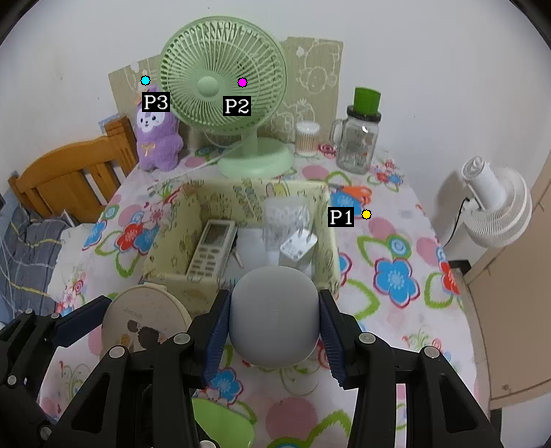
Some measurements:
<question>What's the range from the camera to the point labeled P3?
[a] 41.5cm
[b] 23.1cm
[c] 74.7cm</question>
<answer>[a] 41.5cm</answer>
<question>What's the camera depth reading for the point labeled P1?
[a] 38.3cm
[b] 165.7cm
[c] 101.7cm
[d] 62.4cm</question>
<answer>[a] 38.3cm</answer>
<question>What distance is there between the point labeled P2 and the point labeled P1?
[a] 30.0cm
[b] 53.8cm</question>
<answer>[a] 30.0cm</answer>
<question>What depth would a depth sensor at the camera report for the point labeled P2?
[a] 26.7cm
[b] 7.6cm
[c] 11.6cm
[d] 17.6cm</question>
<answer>[a] 26.7cm</answer>
